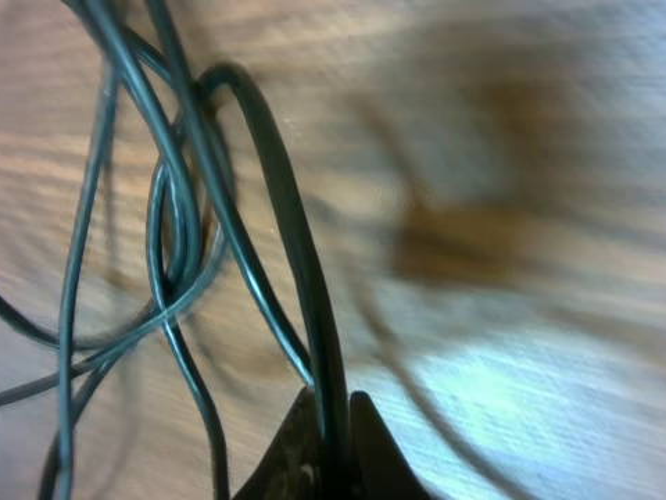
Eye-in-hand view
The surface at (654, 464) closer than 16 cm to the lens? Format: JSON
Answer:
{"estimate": true}
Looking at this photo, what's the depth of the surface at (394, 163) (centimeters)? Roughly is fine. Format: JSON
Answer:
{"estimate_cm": 11}
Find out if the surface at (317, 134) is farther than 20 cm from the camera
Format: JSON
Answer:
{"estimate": false}
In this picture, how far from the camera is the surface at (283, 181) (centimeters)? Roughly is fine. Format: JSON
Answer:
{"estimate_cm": 10}
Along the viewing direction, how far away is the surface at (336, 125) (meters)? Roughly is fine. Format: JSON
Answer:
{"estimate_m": 0.11}
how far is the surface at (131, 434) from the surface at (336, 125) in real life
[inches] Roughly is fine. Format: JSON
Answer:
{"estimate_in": 6}
